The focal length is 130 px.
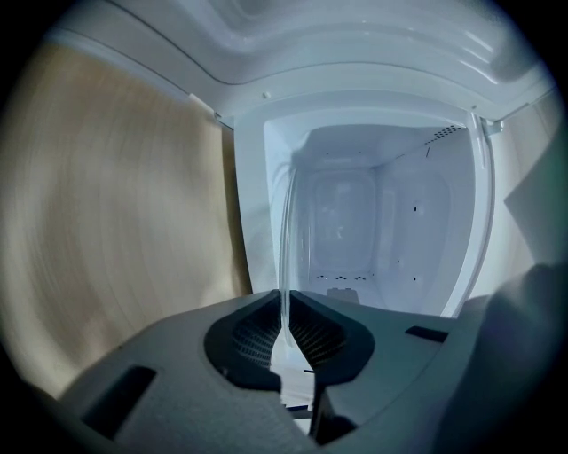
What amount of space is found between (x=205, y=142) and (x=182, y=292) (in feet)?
0.373

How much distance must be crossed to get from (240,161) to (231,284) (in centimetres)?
11.4

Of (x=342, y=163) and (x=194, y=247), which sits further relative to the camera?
(x=342, y=163)

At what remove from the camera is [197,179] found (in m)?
0.086

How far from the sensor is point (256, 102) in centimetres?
7.0

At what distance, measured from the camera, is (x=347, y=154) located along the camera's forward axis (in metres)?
0.229

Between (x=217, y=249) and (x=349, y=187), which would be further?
(x=349, y=187)

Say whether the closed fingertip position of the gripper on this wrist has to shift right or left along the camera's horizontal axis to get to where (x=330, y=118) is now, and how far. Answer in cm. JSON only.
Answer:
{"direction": "right", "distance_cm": 2.8}

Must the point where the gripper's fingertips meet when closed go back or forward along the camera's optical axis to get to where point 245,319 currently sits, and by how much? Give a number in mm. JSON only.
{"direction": "back", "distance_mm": 47}

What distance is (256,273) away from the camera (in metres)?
0.117

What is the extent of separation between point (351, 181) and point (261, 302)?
0.326 metres

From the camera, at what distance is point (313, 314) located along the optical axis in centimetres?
7.3

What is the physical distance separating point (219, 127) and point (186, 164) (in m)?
0.052

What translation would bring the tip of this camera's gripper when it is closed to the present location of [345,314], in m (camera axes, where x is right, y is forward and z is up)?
(0.026, -0.047, 0.004)

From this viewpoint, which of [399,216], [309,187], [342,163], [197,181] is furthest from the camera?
[309,187]

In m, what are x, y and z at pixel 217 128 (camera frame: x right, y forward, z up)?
(-0.058, 0.096, 0.086)

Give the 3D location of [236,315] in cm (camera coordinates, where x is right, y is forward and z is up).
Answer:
(-2.6, 6.5, -5.0)

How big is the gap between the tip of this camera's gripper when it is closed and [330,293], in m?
0.229

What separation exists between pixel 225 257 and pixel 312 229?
10.80 inches

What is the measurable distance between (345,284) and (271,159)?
0.334 metres

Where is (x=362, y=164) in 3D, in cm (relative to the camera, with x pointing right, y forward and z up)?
(17.8, 26.3, 13.8)

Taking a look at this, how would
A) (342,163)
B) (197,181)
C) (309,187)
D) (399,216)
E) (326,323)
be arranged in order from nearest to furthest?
(326,323) → (197,181) → (399,216) → (342,163) → (309,187)

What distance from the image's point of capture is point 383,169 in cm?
23.8

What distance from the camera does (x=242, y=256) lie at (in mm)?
142

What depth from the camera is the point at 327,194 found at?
32.8 centimetres

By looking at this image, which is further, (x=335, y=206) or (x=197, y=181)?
(x=335, y=206)

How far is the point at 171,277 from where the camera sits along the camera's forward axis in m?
0.068
